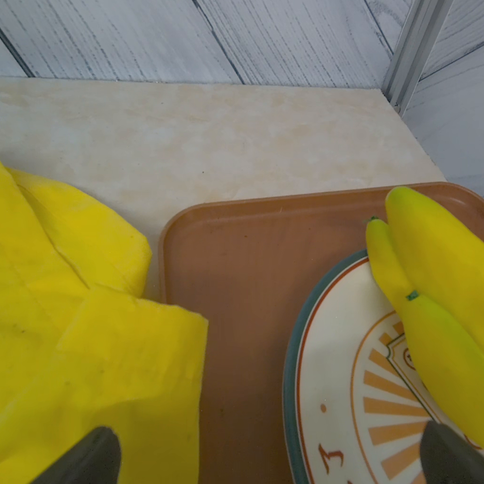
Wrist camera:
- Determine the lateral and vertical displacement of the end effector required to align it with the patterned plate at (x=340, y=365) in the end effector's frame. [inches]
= right: 1.2, down: 1.5
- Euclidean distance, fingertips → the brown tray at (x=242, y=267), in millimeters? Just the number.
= 121
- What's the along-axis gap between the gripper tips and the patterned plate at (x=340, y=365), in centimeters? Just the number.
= 5.9
